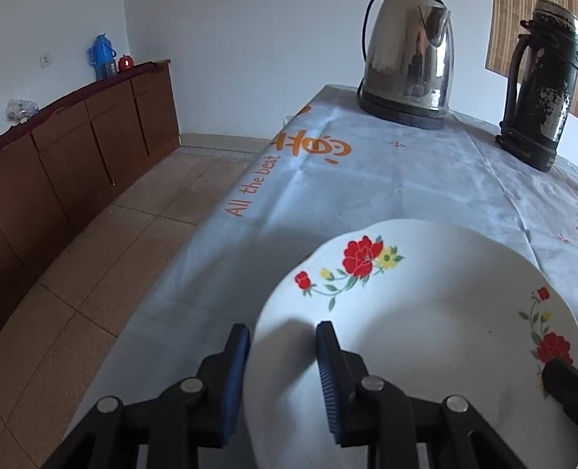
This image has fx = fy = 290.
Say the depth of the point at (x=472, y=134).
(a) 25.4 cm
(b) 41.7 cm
(b) 41.7 cm

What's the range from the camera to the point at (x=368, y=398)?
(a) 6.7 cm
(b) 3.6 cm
(a) 6.7 cm

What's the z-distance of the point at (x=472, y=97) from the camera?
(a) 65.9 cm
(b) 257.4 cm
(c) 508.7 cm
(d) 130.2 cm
(d) 130.2 cm

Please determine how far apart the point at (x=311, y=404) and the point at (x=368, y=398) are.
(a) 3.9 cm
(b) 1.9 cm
(a) 3.9 cm

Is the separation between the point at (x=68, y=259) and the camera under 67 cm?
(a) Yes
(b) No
(b) No

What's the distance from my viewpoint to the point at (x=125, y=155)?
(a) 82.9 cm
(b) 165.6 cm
(b) 165.6 cm

